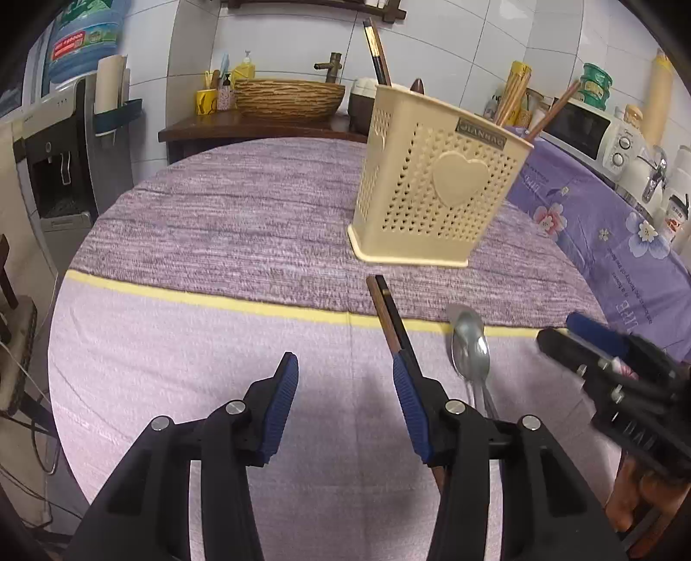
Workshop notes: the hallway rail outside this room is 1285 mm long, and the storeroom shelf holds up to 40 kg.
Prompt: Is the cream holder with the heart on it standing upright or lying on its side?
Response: It is standing upright on the table.

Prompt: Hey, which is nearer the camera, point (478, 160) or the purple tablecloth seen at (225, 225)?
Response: point (478, 160)

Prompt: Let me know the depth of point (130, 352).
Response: 134 millimetres

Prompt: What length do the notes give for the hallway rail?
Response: 1285 mm

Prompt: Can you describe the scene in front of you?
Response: I see a rounded table covered with a cloth in shades of purple and grey with a yellow stripe, holding a cream utensil holder, a pair of chopsticks and metal spoons. Behind it are a wooden counter with a woven basket, a water dispenser on the left, and a white microwave on the right. Black gripper fingers with blue pads reach in from the bottom, and another gripper and part of a hand show at the right.

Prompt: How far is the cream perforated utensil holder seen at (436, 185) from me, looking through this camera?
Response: 196 millimetres

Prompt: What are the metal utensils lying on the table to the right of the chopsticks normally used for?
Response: They are spoons, normally used for scooping up and eating food.

